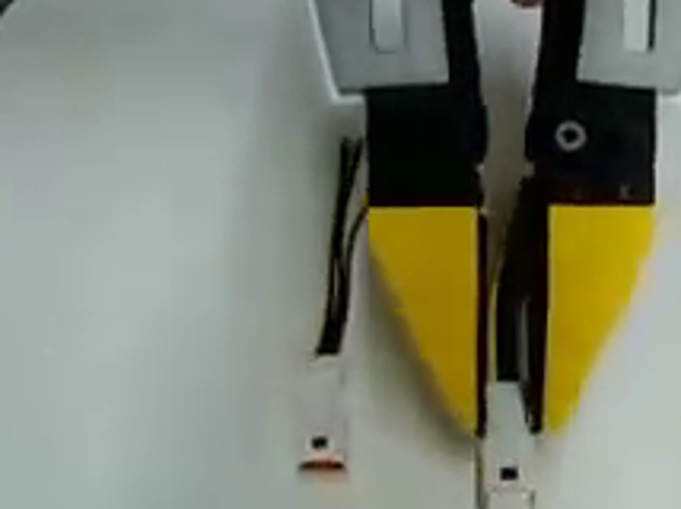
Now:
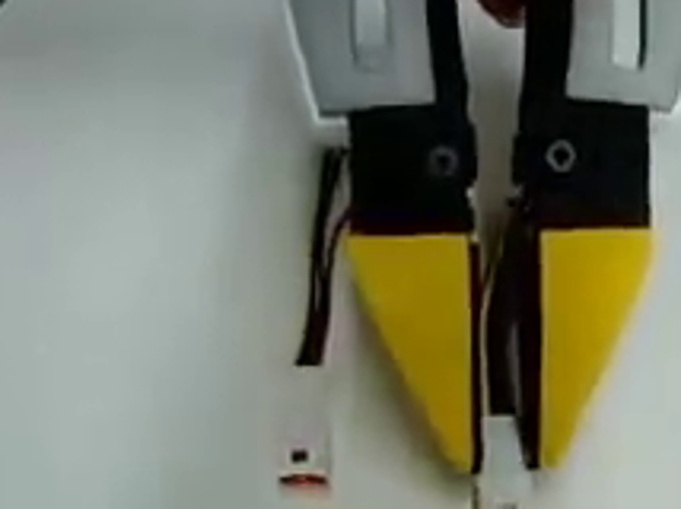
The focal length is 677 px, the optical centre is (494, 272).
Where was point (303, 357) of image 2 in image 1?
[321, 347]
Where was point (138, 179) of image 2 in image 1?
[153, 170]
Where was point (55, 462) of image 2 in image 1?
[67, 447]
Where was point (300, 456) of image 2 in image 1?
[320, 442]
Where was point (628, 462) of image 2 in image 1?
[635, 455]
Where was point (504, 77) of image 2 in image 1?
[515, 79]
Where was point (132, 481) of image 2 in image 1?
[144, 466]
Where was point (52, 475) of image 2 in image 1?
[64, 459]
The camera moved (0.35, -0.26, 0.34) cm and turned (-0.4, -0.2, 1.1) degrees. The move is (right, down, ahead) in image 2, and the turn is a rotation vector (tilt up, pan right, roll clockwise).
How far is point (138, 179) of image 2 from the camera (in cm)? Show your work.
In image 1: (153, 170)
Lens distortion: too large to triangulate
Depth ~ 17.7 cm
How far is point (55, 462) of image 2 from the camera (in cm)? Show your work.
In image 1: (67, 447)
Lens distortion: too large to triangulate
Depth ~ 12.6 cm
